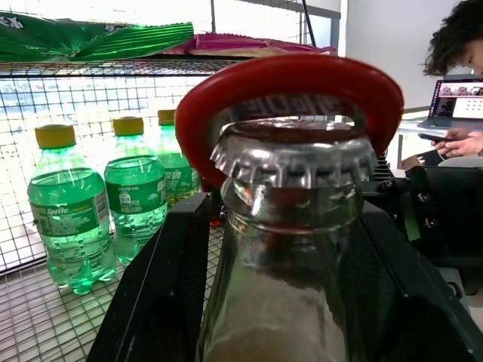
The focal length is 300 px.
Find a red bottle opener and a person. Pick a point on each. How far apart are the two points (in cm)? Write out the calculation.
Red bottle opener: at (290, 82), depth ≈ 5.9 cm
Person: at (453, 38), depth ≈ 87.6 cm
Gap in the image plane ≈ 73.6 cm
Depth gap = 87.6 - 5.9 = 81.7 cm
Straight-line distance = sqrt(gap in the image plane^2 + depth gap^2) = sqrt(73.6^2 + 81.7^2) = 110.0 cm
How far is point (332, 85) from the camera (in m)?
0.060
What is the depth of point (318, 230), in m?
0.069
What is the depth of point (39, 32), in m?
0.168
